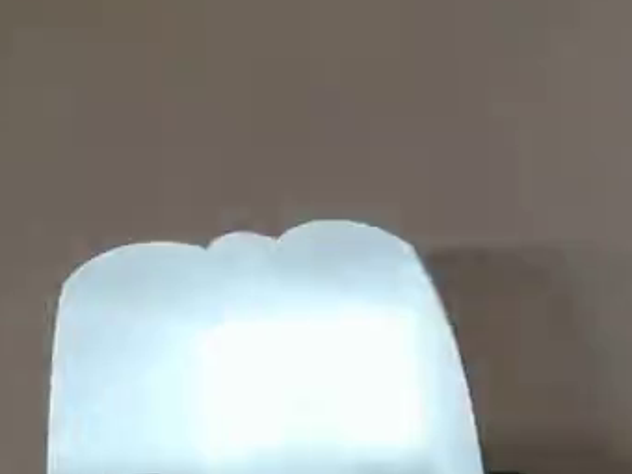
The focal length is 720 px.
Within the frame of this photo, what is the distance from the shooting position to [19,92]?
0.856 feet

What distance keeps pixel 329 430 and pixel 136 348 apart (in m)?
0.051

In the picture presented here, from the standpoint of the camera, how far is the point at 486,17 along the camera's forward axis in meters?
0.198

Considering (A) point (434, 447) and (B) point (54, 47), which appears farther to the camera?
(B) point (54, 47)

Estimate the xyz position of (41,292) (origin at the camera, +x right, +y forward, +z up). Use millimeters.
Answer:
(-90, 245, -19)

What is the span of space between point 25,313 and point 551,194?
17.4 centimetres

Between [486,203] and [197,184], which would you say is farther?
[197,184]

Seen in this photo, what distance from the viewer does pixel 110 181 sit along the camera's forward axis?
240mm

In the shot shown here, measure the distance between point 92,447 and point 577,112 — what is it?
0.486 feet

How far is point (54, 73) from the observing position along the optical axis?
10.05 inches

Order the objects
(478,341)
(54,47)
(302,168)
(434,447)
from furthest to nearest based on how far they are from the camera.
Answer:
(54,47)
(302,168)
(478,341)
(434,447)

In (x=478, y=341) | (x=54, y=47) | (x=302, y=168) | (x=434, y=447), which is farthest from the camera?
(x=54, y=47)

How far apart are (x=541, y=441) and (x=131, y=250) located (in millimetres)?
116

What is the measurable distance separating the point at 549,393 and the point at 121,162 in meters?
0.150

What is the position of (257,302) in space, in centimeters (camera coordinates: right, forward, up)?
(-1.4, 17.7, -1.6)

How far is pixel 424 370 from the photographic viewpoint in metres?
0.168

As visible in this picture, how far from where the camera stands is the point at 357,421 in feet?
0.554

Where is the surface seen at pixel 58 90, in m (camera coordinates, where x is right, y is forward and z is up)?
(-0.088, 0.254, 0.050)

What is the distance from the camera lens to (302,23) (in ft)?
0.722

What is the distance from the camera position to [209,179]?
0.740 feet

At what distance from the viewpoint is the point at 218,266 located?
0.597 feet

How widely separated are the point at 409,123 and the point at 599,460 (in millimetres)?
102

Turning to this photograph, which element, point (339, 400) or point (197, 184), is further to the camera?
point (197, 184)
